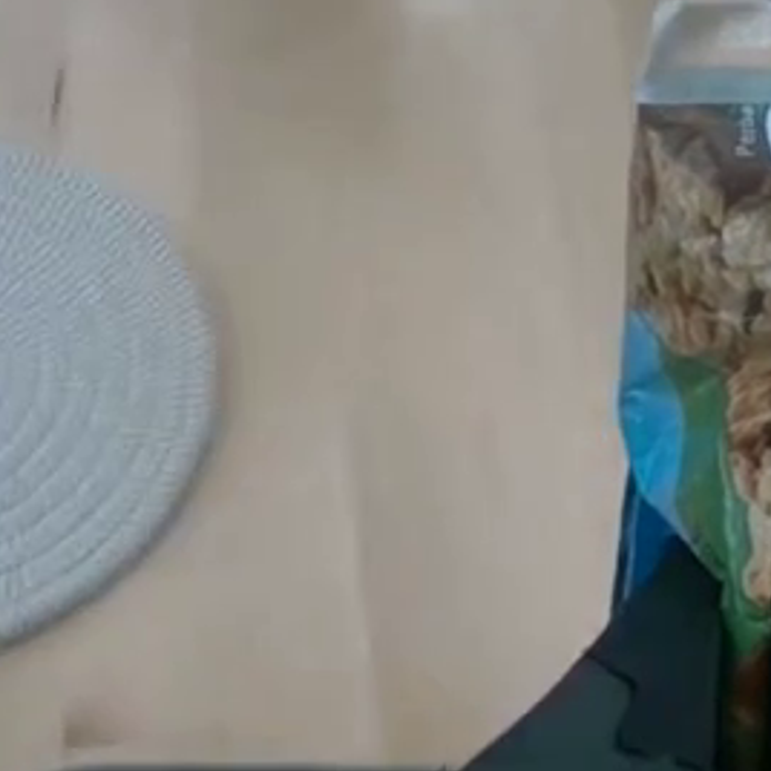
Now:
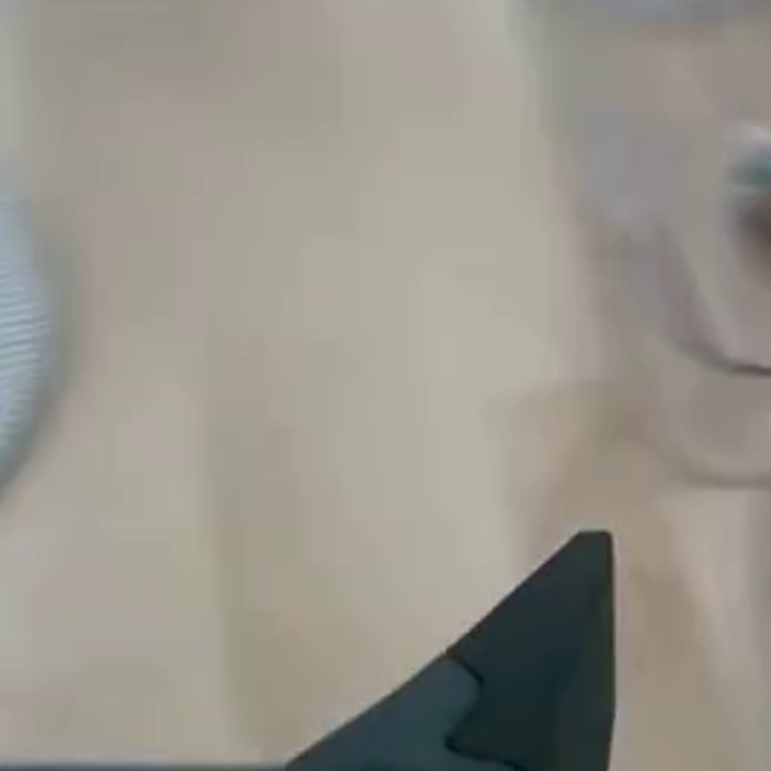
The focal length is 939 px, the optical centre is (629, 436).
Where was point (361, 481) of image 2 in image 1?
[504, 560]
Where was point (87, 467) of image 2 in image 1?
[254, 516]
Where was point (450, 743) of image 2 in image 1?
on the gripper
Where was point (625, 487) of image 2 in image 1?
hidden
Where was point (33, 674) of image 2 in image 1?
[200, 709]
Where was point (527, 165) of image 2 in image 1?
hidden
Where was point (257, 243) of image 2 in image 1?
[415, 323]
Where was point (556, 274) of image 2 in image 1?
hidden
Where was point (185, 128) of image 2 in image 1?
[350, 201]
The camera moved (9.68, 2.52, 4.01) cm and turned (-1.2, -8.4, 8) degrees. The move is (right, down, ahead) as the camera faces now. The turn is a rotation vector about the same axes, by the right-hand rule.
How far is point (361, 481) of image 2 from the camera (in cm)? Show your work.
Match in image 1: (504, 560)
Lens distortion: small
Corrected for the turn = (504, 560) rotated by (1.2, 8.4, -8) degrees = (659, 546)
Disparity in x = 659 − 361 = 298 px
Pixels from centre = 659 − 629 = 30 px
Depth = (focal length × move right − pixels from centre × move ahead) / disparity = (939 × 9.68 − 30 × 4.01) / 298 = (9089.52 − 120.3) / 298 = 8969.22 / 298 = 30.1 cm
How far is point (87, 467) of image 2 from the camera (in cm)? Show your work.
Match in image 1: (254, 516)
Lens distortion: small
Corrected for the turn = (254, 516) rotated by (1.2, 8.4, -8) degrees = (418, 533)
Disparity in x = 418 − 87 = 331 px
Pixels from centre = 418 − 629 = -211 px
Depth = (focal length × move right − pixels from centre × move ahead) / disparity = (939 × 9.68 − (-211) × 4.01) / 331 = (9089.52 − (-846.11)) / 331 = 9935.63 / 331 = 30.0 cm
